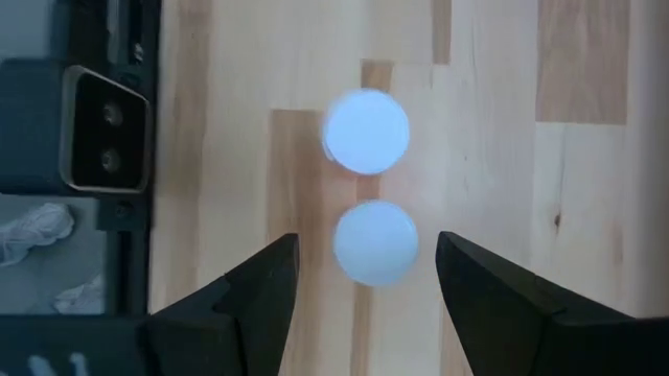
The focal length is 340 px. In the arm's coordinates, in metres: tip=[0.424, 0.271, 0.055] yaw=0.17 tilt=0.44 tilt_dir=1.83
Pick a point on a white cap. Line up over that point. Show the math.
White cap: at (366, 128)
Going straight down, the gripper lands at: (369, 247)
Offset right in the image ≈ -0.001 m
Offset up in the image ≈ 0.037 m
Image right, in the arm's axes = (cos(yaw), sin(yaw)) = (cos(0.17), sin(0.17)) = (0.986, 0.169)
Image up, in the arm's axes = (-sin(yaw), cos(yaw)) = (-0.169, 0.986)
Move = offset right × image right + offset up × image up = -0.001 × (0.986, 0.169) + 0.037 × (-0.169, 0.986) = (-0.007, 0.036) m
Goal = tip + move = (0.424, 0.271) + (-0.007, 0.036) = (0.417, 0.307) m
Distance to move = √((-0.007)² + 0.036²) = 0.037 m
Lined up before the move (within 0.02 m)? 0.037 ≥ 0.02, so no
